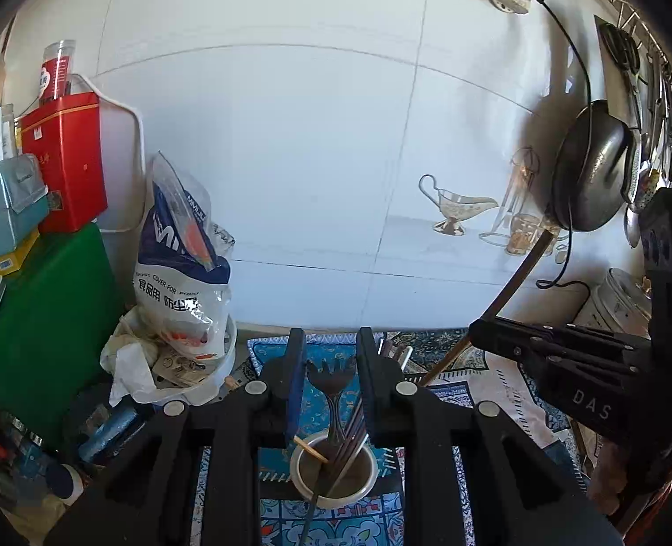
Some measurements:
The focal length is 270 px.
[INFO] greater camera distance (point column 258, row 397, point column 166, row 240): Point column 166, row 240
[INFO] white cup pixel: column 334, row 474
